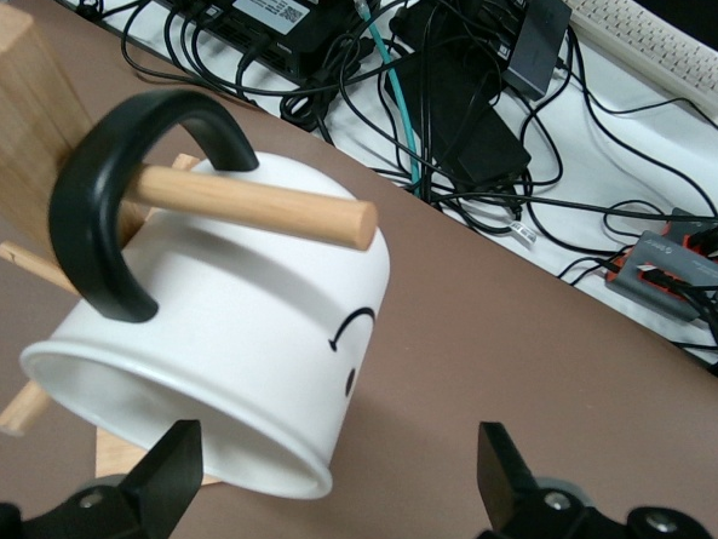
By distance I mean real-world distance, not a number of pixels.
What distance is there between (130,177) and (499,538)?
105 mm

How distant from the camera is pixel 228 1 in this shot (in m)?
0.52

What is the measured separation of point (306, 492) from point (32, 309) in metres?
0.36

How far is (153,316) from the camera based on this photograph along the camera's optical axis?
11.4 cm

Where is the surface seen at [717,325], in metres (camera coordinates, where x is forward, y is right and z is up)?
(0.409, 0.321, -0.050)

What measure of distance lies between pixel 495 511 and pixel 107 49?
588 mm

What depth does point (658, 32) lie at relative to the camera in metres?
0.64

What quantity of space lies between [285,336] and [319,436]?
29 millimetres

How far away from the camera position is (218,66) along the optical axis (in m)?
0.55

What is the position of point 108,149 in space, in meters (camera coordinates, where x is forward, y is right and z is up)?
(0.101, -0.054, 0.026)

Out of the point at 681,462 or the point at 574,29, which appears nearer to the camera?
the point at 681,462

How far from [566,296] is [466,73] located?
28.1 cm

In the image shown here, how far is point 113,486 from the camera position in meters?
0.12

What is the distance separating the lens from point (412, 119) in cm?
51.7

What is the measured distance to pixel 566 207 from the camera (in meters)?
0.54

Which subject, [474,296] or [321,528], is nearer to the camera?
[321,528]

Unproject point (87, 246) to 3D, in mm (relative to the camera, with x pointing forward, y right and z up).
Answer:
(100, -58, 5)

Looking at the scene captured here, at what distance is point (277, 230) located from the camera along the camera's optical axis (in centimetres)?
9.5

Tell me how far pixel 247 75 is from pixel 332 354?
1.627 ft

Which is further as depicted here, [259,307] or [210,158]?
[210,158]

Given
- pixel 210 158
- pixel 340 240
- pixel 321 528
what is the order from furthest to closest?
pixel 321 528 → pixel 210 158 → pixel 340 240

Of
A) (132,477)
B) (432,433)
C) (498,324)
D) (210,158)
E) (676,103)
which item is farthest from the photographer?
(676,103)

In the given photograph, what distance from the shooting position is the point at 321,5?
530 millimetres
